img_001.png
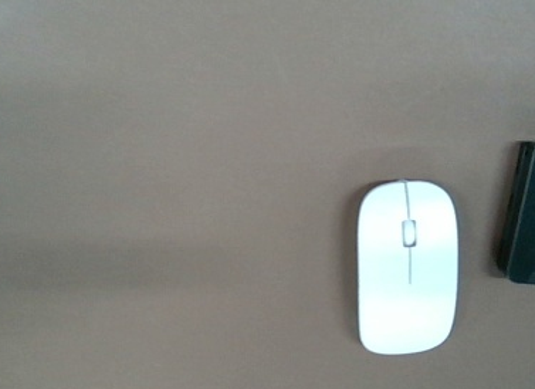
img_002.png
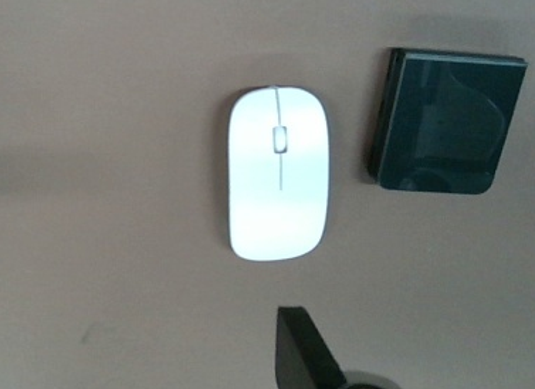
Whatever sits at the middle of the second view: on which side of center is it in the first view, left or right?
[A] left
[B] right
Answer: [B]
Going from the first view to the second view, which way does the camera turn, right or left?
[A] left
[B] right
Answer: [B]
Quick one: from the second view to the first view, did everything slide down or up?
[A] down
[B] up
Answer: [A]
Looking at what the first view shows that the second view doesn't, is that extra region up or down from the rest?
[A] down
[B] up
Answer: [B]
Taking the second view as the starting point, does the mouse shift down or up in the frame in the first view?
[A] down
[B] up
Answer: [A]
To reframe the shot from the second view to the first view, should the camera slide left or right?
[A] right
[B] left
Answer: [B]
